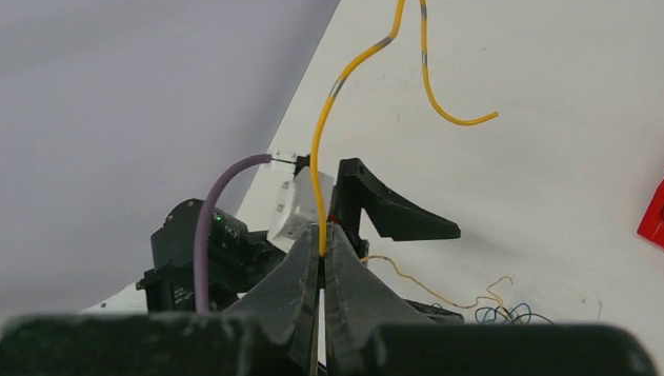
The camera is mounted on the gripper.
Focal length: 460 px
- pixel (54, 196) depth value: 715 mm
- Euclidean pixel (54, 196)–pixel (632, 330): 802 mm
- pixel (423, 172) depth: 671 mm
- pixel (240, 99) distance to camera: 899 mm
